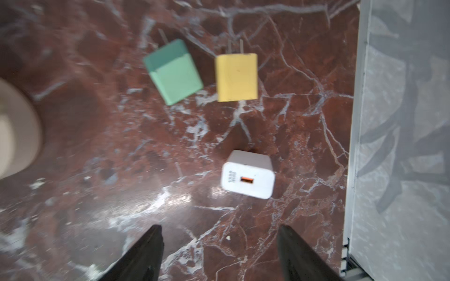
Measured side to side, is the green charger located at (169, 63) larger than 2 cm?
Yes
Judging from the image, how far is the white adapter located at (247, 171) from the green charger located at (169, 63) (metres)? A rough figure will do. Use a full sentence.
A straight line from the white adapter located at (247, 171) to the green charger located at (169, 63) would be 0.12 m long.
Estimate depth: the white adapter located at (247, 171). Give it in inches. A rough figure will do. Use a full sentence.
Along the camera's viewing axis, the white adapter located at (247, 171) is 6 in out.
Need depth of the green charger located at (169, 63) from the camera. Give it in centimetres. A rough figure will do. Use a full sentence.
The green charger located at (169, 63) appears at a camera distance of 15 cm.
